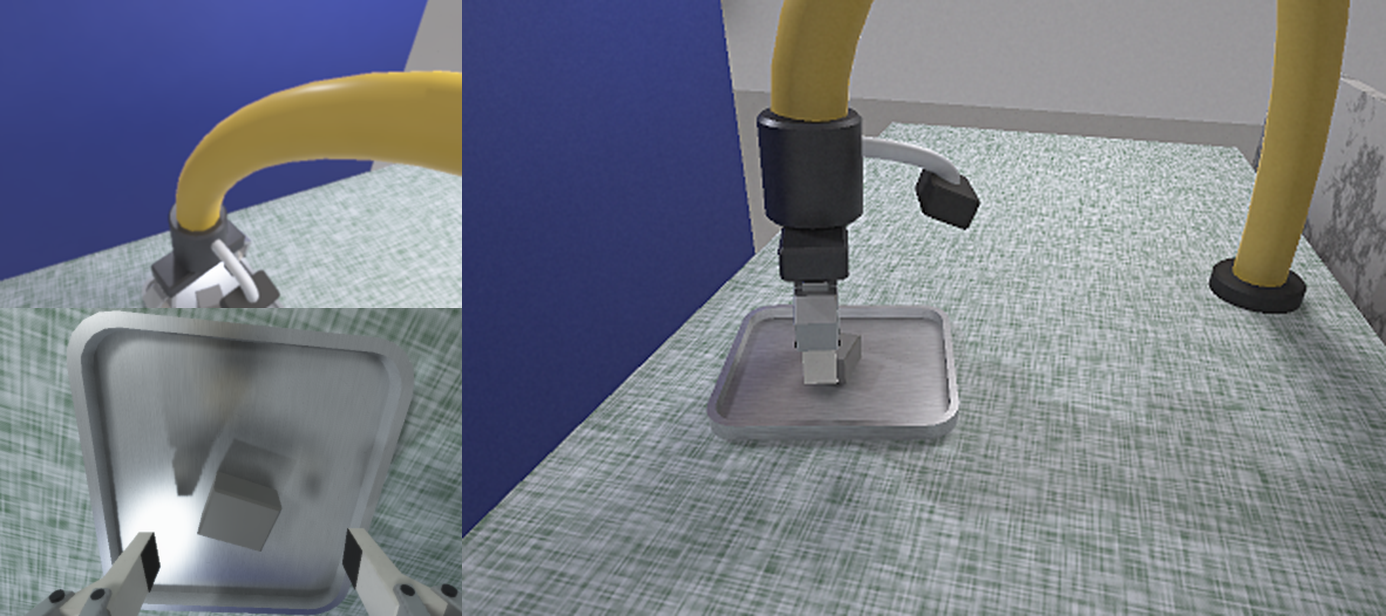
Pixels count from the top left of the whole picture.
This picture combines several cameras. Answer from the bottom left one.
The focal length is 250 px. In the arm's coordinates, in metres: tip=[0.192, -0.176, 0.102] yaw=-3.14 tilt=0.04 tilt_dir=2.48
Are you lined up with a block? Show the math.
Block: at (239, 511)
Spot straight below the gripper: (250, 536)
Offset right in the picture ≈ -0.006 m
Offset up in the picture ≈ 0.016 m
Picture right, in the arm's axes = (cos(yaw), sin(yaw)) = (cos(-3.14), sin(-3.14)) = (-1.000, -0.002)
Picture up, in the arm's axes = (-sin(yaw), cos(yaw)) = (0.002, -1.000)
Move = offset right · picture right + offset up · picture up = -0.006 · (-1.000, -0.002) + 0.016 · (0.002, -1.000) = (0.006, -0.016) m
New position = tip + move = (0.192, -0.176) + (0.006, -0.016) = (0.198, -0.192) m
Distance to move = √(0.006² + (-0.016)²) = 0.017 m
Lined up (within 0.02 m)? 0.017 < 0.02, so yes
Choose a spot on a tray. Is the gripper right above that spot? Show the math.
Tray: at (241, 429)
Spot straight below the gripper: (250, 536)
Offset right in the picture ≈ -0.004 m
Offset up in the picture ≈ 0.057 m
Picture right, in the arm's axes = (cos(yaw), sin(yaw)) = (cos(-3.14), sin(-3.14)) = (-1.000, -0.002)
Picture up, in the arm's axes = (-sin(yaw), cos(yaw)) = (0.002, -1.000)
Move = offset right · picture right + offset up · picture up = -0.004 · (-1.000, -0.002) + 0.057 · (0.002, -1.000) = (0.004, -0.057) m
New position = tip + move = (0.192, -0.176) + (0.004, -0.057) = (0.196, -0.233) m
Distance to move = √(0.004² + (-0.057)²) = 0.057 m
Lined up (within 0.02 m)? 0.057 ≥ 0.02, so no
